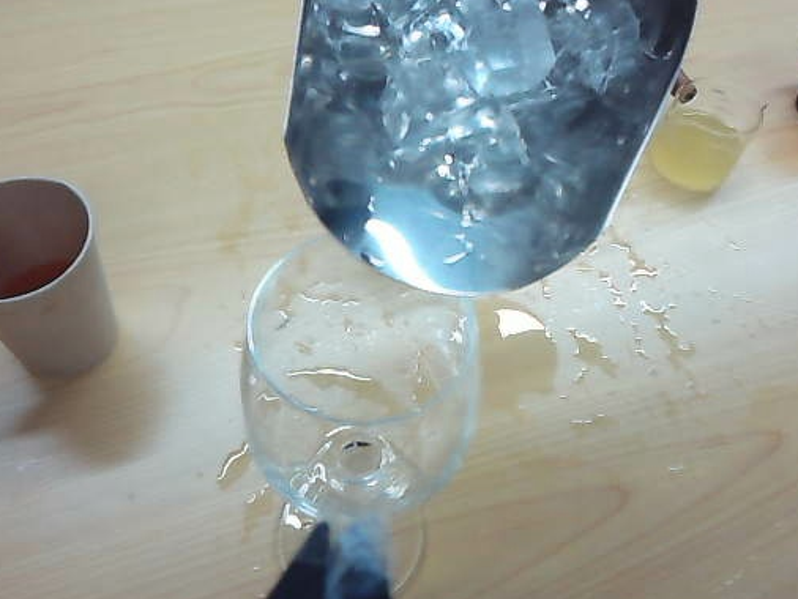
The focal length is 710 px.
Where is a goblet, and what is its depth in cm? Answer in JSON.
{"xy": [363, 391], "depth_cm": 40.7}
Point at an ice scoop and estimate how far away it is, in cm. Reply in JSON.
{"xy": [346, 137], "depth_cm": 20.6}
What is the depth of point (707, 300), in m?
0.465
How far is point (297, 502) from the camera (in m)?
0.366
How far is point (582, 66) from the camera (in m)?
0.223
